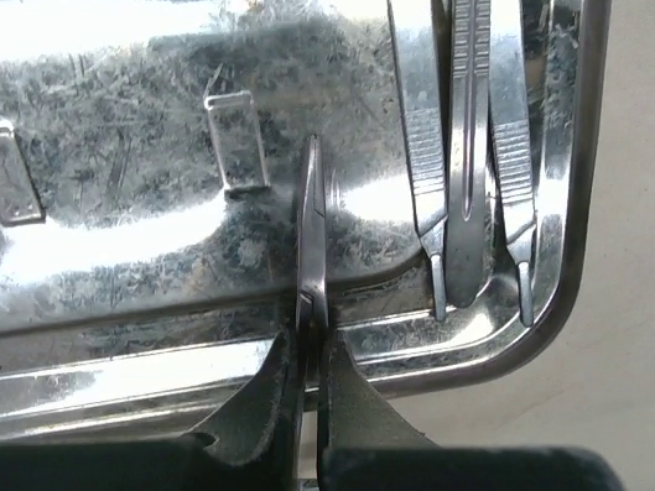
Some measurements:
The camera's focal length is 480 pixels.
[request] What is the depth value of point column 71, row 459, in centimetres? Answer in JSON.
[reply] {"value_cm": 3.3}
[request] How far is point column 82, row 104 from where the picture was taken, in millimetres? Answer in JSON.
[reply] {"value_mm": 122}
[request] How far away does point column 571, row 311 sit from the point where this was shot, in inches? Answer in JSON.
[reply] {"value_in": 6.1}
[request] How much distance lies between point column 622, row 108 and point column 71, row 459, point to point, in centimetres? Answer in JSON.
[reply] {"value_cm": 15.3}
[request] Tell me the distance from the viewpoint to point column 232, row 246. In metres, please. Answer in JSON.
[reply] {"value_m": 0.139}
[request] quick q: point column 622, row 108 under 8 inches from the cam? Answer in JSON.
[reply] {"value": true}
